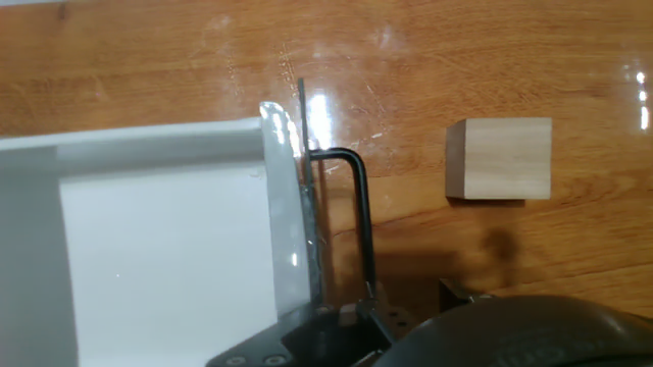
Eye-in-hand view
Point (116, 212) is 11 cm above the table.
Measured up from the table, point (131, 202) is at 11 cm.
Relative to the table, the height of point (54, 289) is 11 cm.
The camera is 39 cm above the table.
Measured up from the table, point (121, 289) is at 11 cm.
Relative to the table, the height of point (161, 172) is 11 cm.
